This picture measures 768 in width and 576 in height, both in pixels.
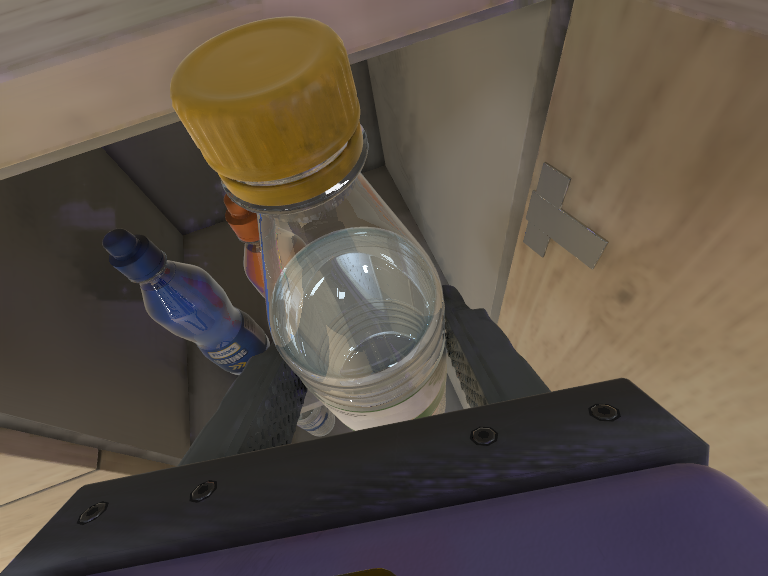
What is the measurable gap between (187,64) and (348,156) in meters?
0.031

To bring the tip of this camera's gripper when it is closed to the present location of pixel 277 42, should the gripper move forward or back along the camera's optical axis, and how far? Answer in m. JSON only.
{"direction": "back", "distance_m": 0.120}

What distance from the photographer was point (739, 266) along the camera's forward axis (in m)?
0.130

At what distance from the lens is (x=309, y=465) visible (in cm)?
6.7

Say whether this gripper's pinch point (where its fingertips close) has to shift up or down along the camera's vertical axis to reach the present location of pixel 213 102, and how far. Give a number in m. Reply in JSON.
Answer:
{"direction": "up", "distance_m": 0.046}

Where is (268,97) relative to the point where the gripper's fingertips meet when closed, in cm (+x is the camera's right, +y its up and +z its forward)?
(-1.2, 4.6, -12.9)

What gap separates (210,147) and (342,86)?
0.080 ft

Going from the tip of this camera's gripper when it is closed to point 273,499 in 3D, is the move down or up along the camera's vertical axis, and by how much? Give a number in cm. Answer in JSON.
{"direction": "down", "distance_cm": 1.7}

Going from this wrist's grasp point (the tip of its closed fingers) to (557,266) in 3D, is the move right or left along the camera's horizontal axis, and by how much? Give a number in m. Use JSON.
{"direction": "right", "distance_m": 0.105}

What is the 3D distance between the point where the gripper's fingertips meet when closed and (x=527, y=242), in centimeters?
10.9

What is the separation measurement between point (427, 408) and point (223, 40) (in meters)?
0.143

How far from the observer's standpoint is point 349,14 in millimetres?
104

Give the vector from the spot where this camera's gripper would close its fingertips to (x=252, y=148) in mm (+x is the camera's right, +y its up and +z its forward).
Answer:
(-16, 40, -125)

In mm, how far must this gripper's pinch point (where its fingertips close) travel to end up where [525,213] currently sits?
108

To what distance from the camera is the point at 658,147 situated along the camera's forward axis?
13.1 cm

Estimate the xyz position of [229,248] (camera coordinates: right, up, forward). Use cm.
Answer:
(-24.5, 6.3, 59.7)

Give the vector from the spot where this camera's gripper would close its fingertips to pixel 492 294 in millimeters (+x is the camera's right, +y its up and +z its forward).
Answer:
(106, 12, 162)

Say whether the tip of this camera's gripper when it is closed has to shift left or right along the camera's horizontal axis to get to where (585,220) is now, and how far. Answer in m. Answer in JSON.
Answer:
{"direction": "right", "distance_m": 0.101}

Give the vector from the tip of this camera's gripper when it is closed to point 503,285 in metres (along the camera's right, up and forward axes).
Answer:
(0.112, 0.020, 0.149)

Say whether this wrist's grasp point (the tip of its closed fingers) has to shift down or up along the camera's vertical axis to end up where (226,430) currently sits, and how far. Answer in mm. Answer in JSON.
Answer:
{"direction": "down", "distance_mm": 21}
